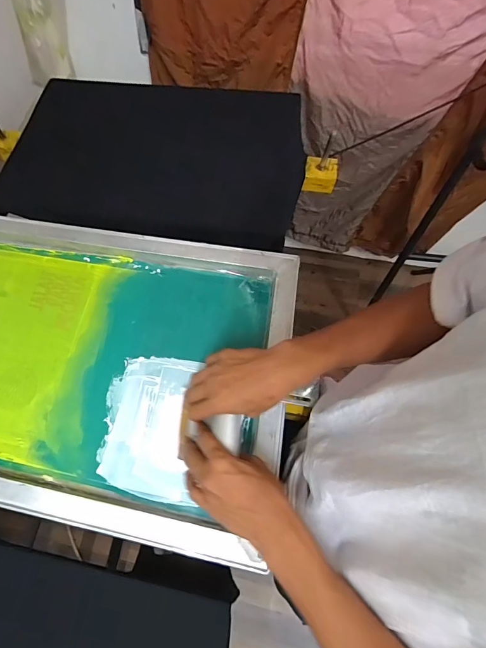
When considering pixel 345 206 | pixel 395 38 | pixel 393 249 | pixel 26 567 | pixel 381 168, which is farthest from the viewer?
pixel 393 249

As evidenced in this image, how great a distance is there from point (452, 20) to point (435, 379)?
0.951 metres

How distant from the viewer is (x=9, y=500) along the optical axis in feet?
1.395

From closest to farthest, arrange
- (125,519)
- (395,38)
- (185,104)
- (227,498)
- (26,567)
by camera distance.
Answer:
(227,498), (125,519), (26,567), (185,104), (395,38)

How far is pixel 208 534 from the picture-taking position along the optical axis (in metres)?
0.442

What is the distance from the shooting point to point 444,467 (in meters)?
0.260

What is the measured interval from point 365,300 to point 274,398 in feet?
4.441

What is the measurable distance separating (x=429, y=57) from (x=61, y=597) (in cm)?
131.9

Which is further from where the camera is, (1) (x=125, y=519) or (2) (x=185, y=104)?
(2) (x=185, y=104)

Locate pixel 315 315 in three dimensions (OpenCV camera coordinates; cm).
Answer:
(28.0, -2.7, 156.6)

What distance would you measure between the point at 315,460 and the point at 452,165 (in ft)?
3.701

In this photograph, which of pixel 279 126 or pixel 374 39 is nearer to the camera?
pixel 279 126

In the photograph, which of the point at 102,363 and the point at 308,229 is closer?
the point at 102,363

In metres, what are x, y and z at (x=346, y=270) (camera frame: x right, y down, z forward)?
(0.431, -0.229, 1.698)

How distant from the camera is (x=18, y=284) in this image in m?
0.583

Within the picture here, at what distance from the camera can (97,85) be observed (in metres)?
0.794

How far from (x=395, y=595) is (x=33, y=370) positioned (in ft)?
1.721

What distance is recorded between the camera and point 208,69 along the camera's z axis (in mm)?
1013

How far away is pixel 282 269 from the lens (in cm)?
62.2

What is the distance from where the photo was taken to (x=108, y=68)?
40.81 inches

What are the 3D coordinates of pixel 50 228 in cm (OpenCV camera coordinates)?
(-36.3, -17.6, 60.9)

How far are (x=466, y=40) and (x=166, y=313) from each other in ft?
3.009

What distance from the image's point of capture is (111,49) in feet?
3.264
